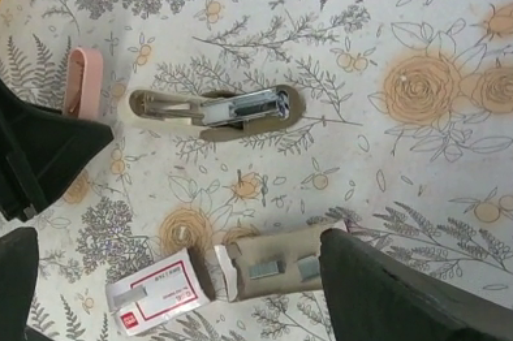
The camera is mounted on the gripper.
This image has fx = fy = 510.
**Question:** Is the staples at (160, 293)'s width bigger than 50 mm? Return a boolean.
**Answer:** false

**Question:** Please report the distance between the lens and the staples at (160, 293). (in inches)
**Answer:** 12.9 in

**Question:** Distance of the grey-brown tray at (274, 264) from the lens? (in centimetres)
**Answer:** 30.2 cm

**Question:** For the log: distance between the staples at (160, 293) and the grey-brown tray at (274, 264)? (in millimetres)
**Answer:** 76 mm

